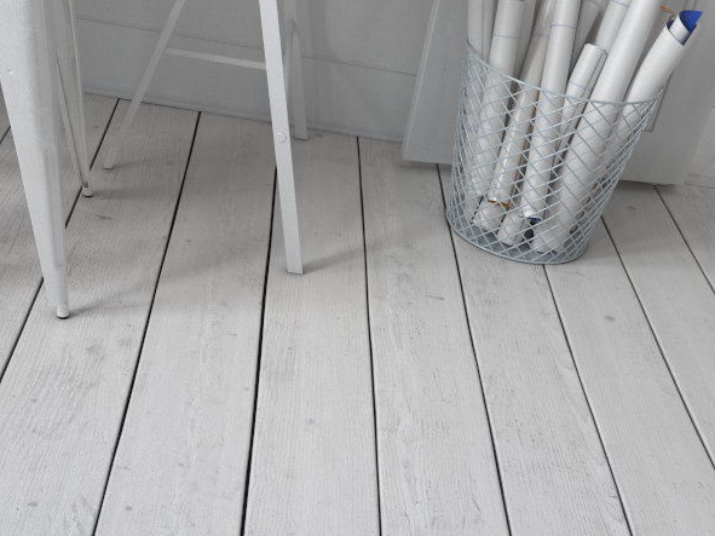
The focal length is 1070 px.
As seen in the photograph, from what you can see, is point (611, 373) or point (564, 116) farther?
point (564, 116)

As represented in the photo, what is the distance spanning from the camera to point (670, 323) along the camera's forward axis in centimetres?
193

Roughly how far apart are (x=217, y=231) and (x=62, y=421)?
23.2 inches

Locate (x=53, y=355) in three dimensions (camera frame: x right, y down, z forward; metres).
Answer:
(-0.43, 0.12, 1.54)

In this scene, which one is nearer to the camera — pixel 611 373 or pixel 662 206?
pixel 611 373

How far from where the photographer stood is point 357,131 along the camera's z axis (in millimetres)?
2403

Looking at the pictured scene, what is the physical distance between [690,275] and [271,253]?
0.84 meters

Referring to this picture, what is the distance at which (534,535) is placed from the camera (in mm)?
1387

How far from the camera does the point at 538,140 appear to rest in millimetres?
1971

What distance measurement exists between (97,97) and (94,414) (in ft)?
3.49

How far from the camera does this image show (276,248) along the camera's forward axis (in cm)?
191

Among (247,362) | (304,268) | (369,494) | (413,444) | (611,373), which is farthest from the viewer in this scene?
(304,268)

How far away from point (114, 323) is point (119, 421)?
0.76 ft

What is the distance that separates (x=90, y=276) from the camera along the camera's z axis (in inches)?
68.2

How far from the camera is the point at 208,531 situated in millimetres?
1294

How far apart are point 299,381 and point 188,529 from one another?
1.15 feet

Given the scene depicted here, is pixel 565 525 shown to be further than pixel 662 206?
No

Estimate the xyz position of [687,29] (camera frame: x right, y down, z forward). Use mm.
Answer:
(588, -423, 1915)

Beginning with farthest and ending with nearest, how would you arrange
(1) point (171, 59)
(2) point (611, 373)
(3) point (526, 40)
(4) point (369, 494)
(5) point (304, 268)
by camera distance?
(1) point (171, 59) > (3) point (526, 40) > (5) point (304, 268) > (2) point (611, 373) > (4) point (369, 494)

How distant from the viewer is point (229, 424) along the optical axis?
58.0 inches

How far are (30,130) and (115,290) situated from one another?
12.6 inches

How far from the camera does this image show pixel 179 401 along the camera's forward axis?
1499mm

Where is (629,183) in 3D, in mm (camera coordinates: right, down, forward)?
(625, -194, 2455)
